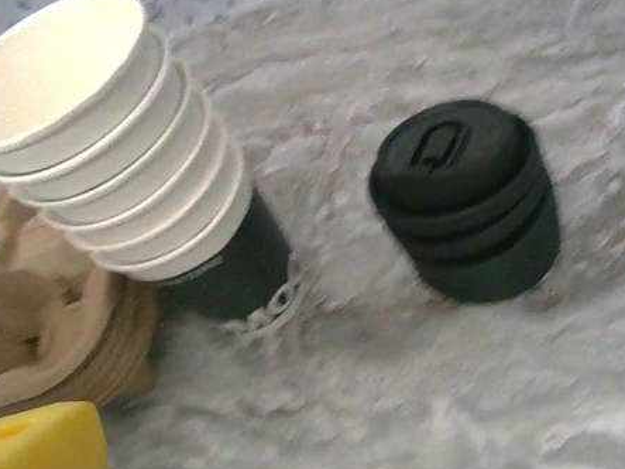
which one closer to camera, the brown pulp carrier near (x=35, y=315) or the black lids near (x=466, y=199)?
black lids

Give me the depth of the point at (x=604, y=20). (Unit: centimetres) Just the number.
37.6

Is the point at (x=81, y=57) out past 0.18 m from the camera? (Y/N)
Y.

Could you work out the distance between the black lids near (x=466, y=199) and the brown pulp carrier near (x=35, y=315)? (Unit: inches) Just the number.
10.8

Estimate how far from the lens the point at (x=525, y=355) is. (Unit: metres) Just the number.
0.272

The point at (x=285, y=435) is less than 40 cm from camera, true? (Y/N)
Y.

